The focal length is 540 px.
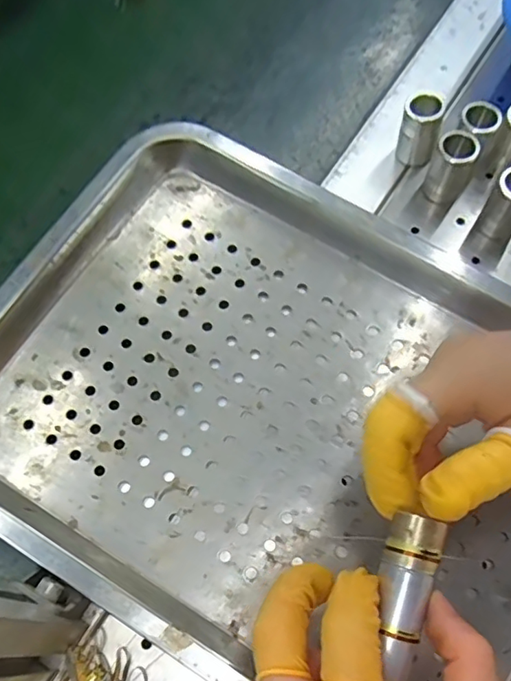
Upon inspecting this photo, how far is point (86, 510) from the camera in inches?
10.30

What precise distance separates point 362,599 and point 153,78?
38.2 centimetres

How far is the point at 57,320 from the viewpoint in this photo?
316mm

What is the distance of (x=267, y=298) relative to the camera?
1.077 feet

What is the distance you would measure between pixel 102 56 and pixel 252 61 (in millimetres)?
105

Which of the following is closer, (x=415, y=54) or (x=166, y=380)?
(x=166, y=380)

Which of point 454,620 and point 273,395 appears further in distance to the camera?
point 273,395

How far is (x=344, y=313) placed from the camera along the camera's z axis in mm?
324

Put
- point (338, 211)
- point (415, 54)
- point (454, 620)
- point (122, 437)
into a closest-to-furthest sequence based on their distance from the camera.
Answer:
point (454, 620) → point (122, 437) → point (338, 211) → point (415, 54)

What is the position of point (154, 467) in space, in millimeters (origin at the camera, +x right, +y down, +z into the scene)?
(-53, 69, 275)

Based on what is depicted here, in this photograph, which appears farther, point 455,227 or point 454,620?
point 455,227

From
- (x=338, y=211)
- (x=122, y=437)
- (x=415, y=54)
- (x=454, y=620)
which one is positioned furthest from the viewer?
(x=415, y=54)

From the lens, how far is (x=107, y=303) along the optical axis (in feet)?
1.06

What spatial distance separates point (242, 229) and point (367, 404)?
13.0cm

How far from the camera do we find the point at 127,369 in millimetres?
302

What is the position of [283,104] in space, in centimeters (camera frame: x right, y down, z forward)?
(1.8, -14.5, 41.8)

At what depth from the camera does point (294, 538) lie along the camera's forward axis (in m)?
0.26

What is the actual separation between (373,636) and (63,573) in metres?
0.15

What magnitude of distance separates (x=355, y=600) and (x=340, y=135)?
1.037 ft

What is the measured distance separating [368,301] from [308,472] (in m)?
0.11

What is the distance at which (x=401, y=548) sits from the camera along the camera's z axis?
0.18 m

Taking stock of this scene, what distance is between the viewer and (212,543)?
25.4cm

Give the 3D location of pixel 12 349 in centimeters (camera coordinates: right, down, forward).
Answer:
(-13.5, 1.0, 30.6)
